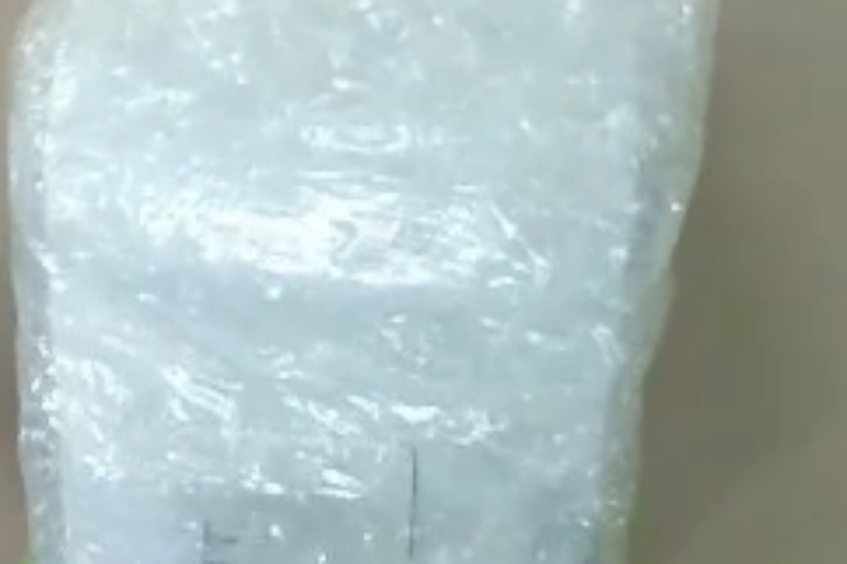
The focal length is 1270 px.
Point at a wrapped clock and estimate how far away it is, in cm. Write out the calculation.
Position in the image: (358, 327)
Opposite edges: (19, 336), (656, 336)
Apparent size = 656 - 19 = 637 px
Real size: about 5.2 cm
Distance from the camera = focal length * real size / apparent size = 1270 * 5.2 / 637 = 10.4 cm
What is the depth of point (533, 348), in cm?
9.6
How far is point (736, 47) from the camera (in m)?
0.162
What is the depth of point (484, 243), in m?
0.094
